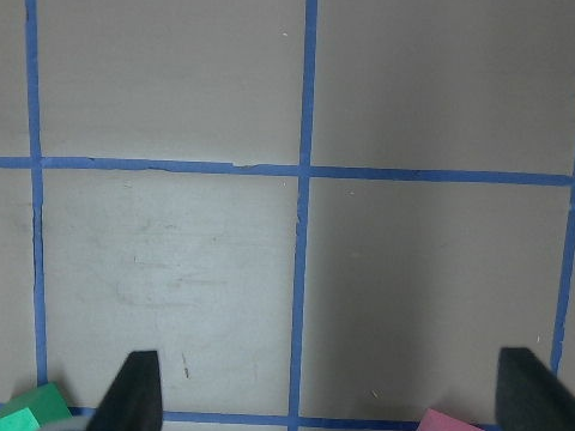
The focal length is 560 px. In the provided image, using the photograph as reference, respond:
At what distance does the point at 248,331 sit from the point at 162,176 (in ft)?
0.526

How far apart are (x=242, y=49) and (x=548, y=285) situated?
13.42 inches

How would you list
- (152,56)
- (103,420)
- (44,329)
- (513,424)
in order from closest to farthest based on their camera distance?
(103,420), (513,424), (152,56), (44,329)

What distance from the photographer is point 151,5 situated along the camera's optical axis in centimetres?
47.4

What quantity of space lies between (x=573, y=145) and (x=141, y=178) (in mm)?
376

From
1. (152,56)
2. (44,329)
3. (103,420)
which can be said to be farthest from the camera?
(44,329)

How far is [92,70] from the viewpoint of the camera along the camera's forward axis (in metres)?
0.482

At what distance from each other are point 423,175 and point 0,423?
0.421 metres

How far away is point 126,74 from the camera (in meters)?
0.482

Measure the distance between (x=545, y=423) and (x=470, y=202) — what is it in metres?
0.396

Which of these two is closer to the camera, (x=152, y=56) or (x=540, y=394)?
(x=540, y=394)

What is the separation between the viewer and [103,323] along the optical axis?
51.6 cm

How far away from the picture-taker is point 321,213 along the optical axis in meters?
0.496

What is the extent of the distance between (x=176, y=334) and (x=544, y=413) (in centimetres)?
43.5

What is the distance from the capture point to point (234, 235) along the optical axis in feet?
1.643

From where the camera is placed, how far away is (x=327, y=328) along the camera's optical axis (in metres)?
0.512

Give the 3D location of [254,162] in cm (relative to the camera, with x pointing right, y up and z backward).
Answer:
(-2.9, 4.7, -49.1)

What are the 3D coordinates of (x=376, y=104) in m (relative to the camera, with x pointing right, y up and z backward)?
(0.076, 0.095, -0.481)

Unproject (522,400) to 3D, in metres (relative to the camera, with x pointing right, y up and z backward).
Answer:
(0.054, -0.042, -0.127)

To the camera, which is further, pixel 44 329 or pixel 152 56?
pixel 44 329

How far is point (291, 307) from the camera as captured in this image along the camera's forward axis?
51.0cm

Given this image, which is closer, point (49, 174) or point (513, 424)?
point (513, 424)

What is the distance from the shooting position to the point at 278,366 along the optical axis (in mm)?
518
